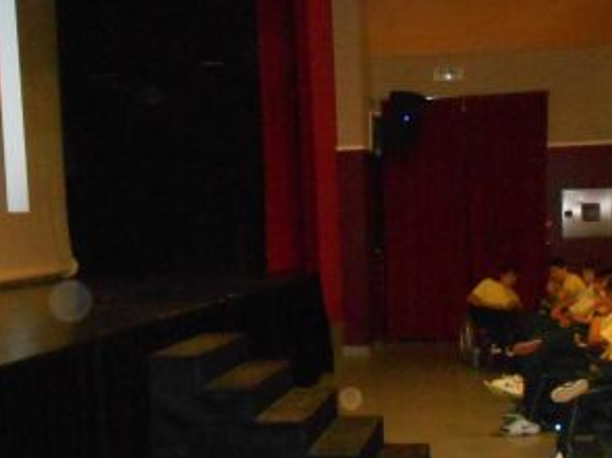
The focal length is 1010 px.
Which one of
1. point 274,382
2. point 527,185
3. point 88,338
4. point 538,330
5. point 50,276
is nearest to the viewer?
point 88,338

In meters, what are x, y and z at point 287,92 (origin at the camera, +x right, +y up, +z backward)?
(-0.17, 1.25, -9.23)

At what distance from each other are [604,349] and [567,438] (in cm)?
153

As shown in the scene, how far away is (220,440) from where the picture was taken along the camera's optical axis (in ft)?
14.9

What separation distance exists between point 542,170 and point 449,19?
1913 mm

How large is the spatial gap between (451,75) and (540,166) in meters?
1.36

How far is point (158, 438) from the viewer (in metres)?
4.59

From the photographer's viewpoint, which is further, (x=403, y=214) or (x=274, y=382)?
(x=403, y=214)

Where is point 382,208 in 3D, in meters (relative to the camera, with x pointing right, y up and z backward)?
(0.82, 0.22, -10.73)

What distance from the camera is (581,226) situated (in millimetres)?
10680

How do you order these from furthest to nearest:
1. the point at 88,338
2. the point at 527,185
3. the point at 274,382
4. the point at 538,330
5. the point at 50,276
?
the point at 527,185 → the point at 50,276 → the point at 538,330 → the point at 274,382 → the point at 88,338

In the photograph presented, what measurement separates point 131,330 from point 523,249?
6836 millimetres

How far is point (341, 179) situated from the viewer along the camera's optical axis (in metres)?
9.69

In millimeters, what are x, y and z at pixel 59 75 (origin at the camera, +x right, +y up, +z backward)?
(-2209, 1376, -9126)

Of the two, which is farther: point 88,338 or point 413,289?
point 413,289

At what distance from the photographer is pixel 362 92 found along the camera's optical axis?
9691 mm

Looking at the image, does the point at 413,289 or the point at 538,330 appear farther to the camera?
the point at 413,289

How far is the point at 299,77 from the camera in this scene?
30.2 ft

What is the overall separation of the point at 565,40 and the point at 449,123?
5.02 ft

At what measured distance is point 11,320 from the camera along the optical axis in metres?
5.04

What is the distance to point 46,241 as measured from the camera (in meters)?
8.41

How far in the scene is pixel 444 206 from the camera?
34.8ft

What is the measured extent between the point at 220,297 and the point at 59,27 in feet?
13.8
